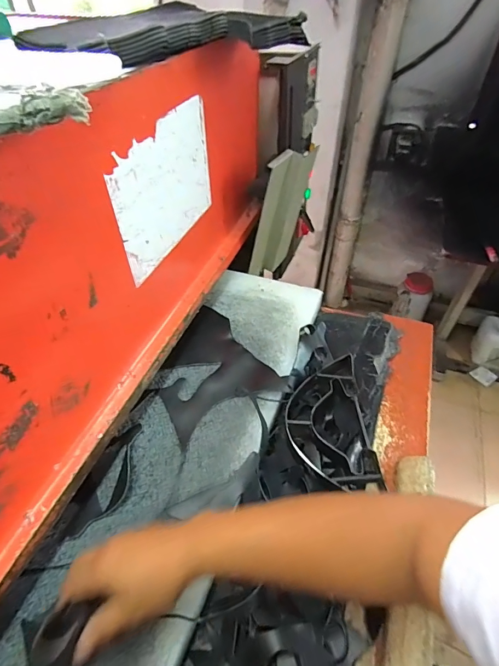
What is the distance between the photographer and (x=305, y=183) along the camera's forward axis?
840 millimetres

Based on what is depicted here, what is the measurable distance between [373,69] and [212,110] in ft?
3.956

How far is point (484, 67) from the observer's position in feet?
4.552

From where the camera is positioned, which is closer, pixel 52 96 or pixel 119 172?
pixel 52 96

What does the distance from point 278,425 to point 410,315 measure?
5.713 feet

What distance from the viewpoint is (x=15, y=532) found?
386mm

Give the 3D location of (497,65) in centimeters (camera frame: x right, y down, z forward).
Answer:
(89.3, -96.4, 137.6)

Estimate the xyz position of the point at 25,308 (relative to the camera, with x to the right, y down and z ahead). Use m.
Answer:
(-0.202, -0.023, 0.346)

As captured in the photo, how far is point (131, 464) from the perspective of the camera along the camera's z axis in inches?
20.14

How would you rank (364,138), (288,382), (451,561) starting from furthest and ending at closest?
(364,138) → (288,382) → (451,561)

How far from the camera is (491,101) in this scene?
57.66 inches

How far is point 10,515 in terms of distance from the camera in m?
0.381

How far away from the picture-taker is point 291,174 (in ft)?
2.486

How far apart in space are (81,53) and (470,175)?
1686mm

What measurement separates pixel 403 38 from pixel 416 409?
1.502 meters

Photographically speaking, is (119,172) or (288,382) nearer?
(119,172)

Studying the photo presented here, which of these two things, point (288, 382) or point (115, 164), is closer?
point (115, 164)

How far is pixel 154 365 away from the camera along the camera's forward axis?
1.820 ft

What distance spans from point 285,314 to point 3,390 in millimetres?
485

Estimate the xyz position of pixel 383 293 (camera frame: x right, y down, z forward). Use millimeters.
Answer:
(791, -230, 2246)

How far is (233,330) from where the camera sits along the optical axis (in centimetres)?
69.1

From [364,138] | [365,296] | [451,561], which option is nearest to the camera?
[451,561]

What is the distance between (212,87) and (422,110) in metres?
1.393
